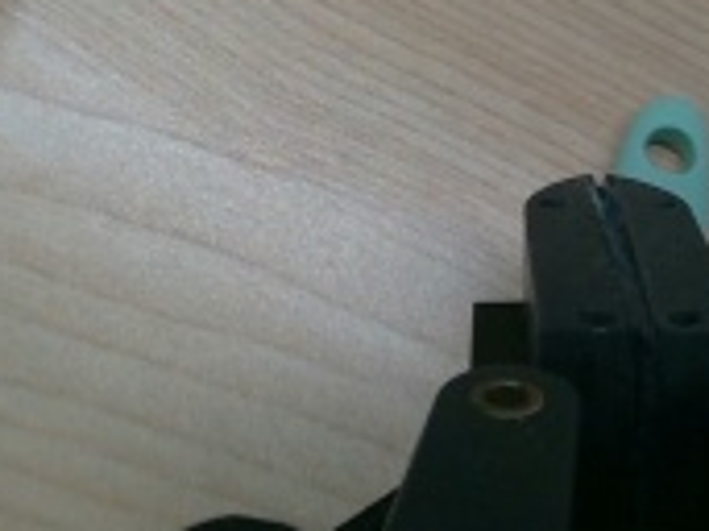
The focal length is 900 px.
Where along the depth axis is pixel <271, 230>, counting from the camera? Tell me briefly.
The depth is 5.1 inches.

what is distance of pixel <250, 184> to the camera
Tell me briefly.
That's 5.2 inches.

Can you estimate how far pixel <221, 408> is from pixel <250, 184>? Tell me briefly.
roughly 1.2 inches

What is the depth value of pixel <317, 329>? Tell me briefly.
Somewhere near 5.0 inches.

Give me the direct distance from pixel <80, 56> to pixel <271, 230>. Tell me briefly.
Approximately 1.5 inches.

